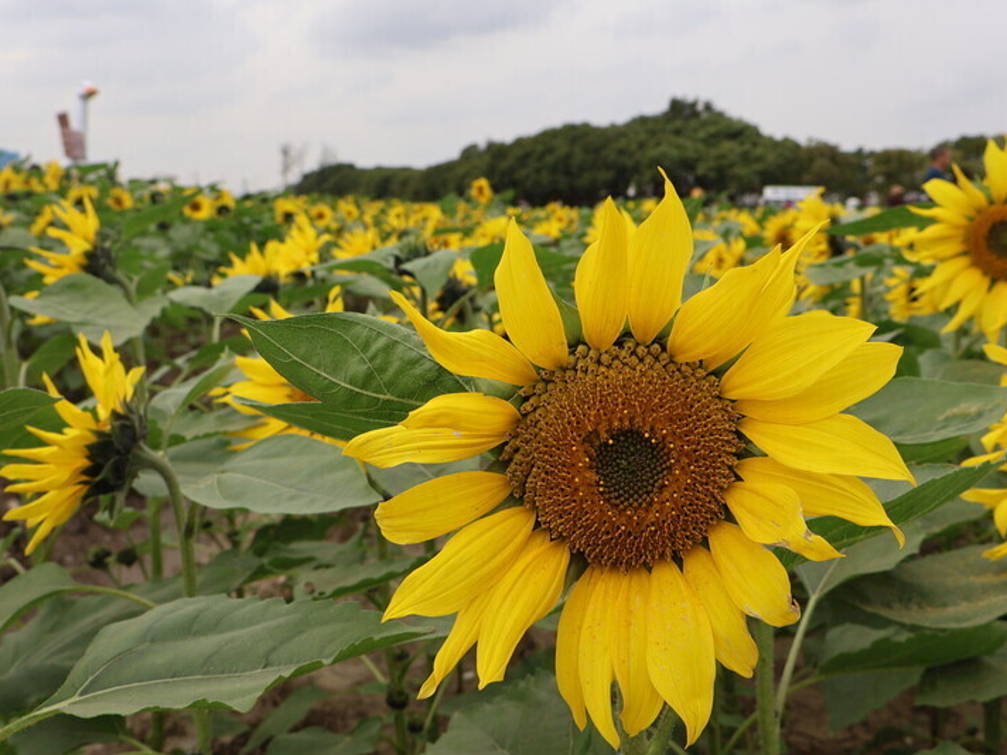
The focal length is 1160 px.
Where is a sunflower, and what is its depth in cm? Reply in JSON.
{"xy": [632, 467], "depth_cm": 38.8}
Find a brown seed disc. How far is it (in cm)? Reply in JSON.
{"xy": [624, 454], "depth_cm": 39.1}
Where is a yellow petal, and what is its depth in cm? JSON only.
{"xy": [601, 648], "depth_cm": 37.5}
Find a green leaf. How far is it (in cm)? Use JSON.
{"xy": [217, 653], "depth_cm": 43.6}
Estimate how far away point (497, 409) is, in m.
0.38
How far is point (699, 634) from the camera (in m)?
0.37
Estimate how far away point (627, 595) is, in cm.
38.6
